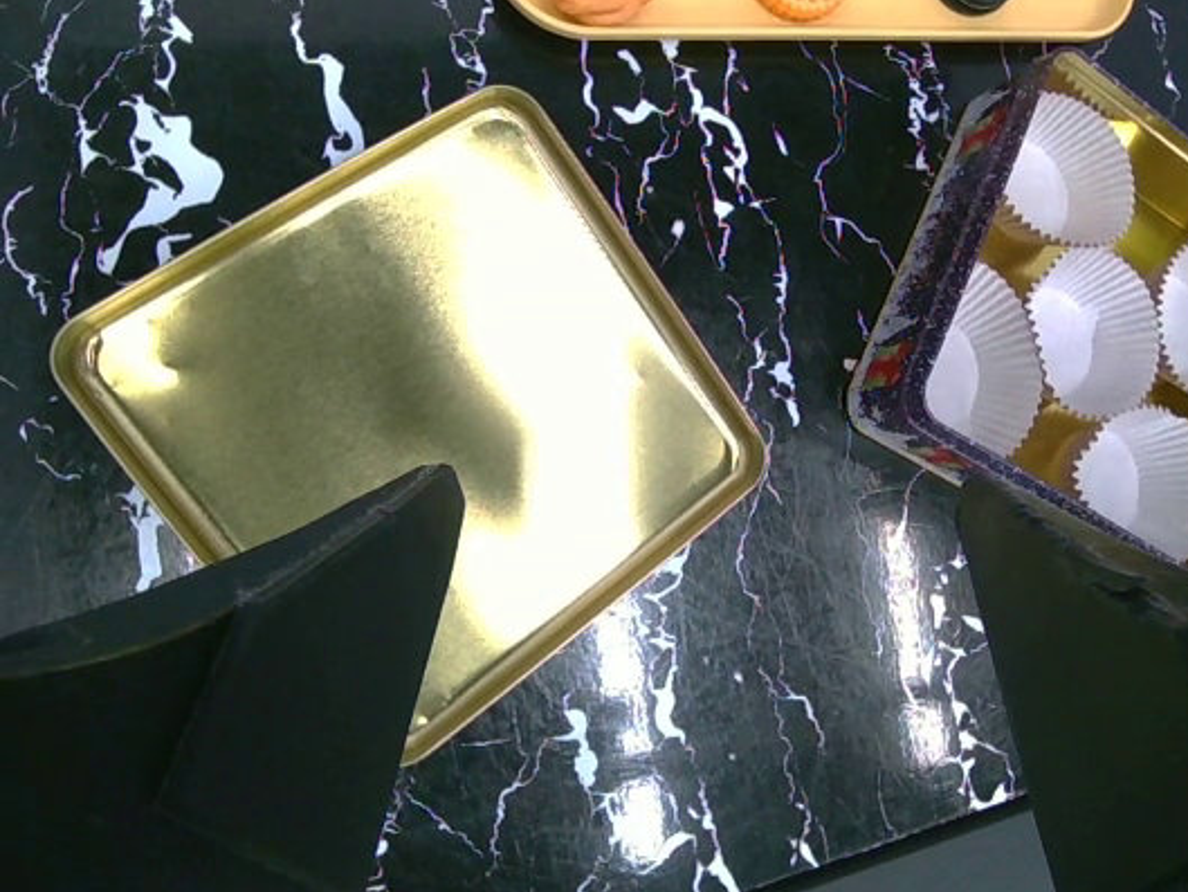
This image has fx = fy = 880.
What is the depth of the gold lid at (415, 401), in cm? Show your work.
True size ≈ 18.0 cm
Endpoints: (268, 205), (585, 627)
Apparent size = √((585 - 268)² + (627 - 205)²) = 528 px
Depth = focal length × true size / apparent size = 880 × 18.0 / 528 = 30.0 cm
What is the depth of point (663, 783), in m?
0.326
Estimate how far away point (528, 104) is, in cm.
31.2
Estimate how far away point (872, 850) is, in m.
0.354
